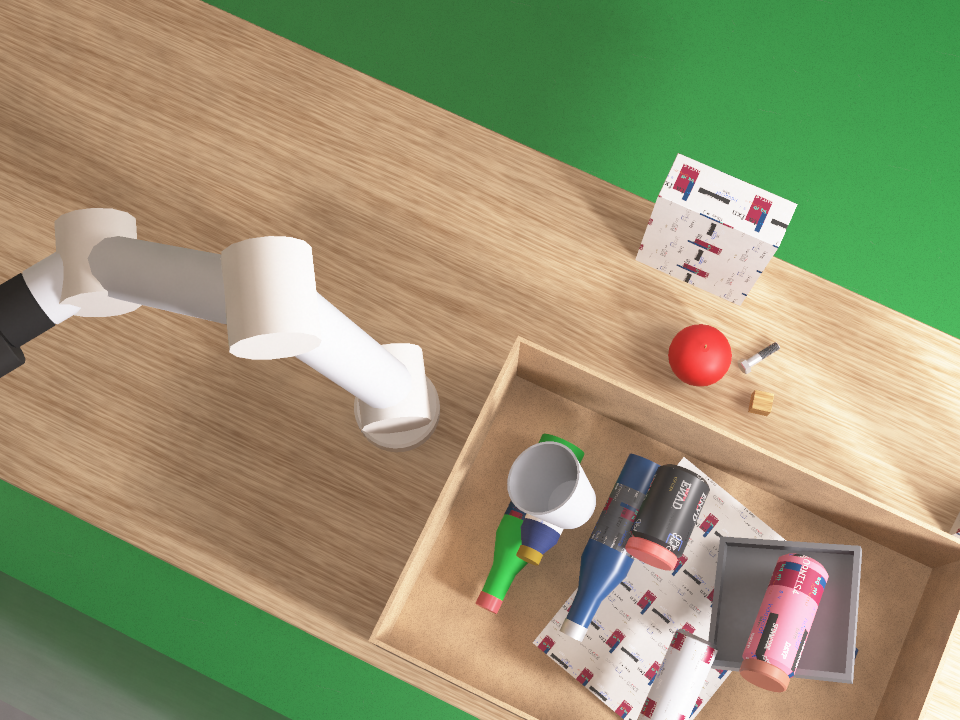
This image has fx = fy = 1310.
Judging from the image, how far is the bottle located at (x=609, y=545) from the bolt located at (x=757, y=358)?
=> 0.35 metres
distance from camera to the box located at (x=713, y=229)?
=> 1.58 metres
What's the depth to the surface at (x=168, y=402)?
=> 1.74 metres
Compute the depth of the bottle located at (x=609, y=545) in camera coordinates.
=> 1.57 metres
What's the additional depth of the surface at (x=912, y=87) compared with the bolt located at (x=757, y=358)?
=> 1.14 metres
distance camera the cup located at (x=551, y=485)
=> 1.59 metres
How far does the camera sit from the surface at (x=496, y=91)?
=> 2.87 metres
depth from camera for the surface at (x=530, y=488)
=> 1.56 metres
